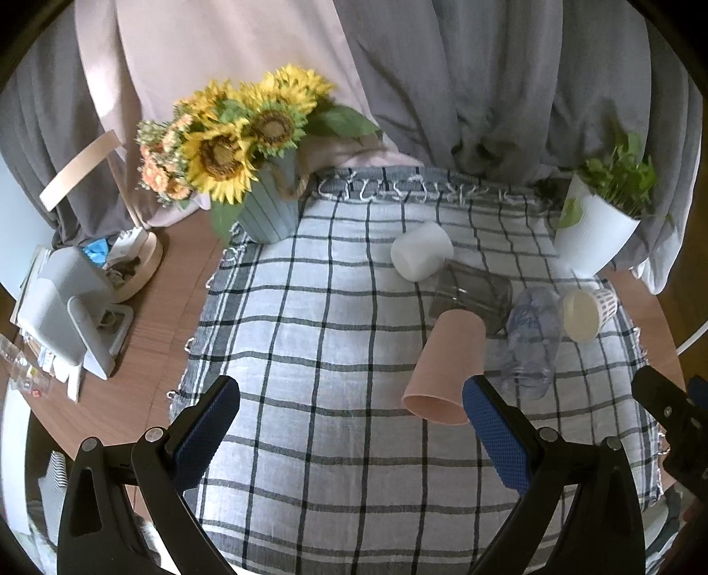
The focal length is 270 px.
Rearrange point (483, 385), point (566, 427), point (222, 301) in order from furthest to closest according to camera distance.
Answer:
point (222, 301)
point (566, 427)
point (483, 385)

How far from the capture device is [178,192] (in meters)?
0.251

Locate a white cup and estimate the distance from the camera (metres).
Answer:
(421, 257), 0.327 metres

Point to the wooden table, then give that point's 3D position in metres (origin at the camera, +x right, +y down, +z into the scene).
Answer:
(151,319), at (-0.340, 0.031, 0.373)

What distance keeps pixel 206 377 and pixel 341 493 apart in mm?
215

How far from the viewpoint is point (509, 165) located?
0.383m

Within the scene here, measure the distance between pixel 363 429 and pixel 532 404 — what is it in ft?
0.662

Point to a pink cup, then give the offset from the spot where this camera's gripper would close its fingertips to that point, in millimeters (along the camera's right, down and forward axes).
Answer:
[447,367], offset (87, 25, 98)

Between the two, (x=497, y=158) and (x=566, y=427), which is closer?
(x=566, y=427)

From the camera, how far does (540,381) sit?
0.873 feet

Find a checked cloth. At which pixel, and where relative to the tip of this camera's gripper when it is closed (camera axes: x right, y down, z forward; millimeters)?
(310, 354), offset (-47, 29, 185)

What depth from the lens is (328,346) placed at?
321 millimetres

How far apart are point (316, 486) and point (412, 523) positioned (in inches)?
4.17

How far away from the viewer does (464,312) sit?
0.886 feet

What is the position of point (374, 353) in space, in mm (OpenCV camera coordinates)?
(28, 61, 312)

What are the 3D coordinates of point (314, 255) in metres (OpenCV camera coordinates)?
(-0.055, -0.069, 0.412)

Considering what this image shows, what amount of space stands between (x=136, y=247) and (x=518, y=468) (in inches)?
24.76

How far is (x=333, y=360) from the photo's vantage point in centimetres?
31.0

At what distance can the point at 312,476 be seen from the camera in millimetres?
235

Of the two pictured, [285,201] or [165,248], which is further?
[165,248]

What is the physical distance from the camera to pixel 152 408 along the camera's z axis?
0.283 meters

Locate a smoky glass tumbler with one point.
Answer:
(474, 292)

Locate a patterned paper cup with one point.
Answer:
[586,312]
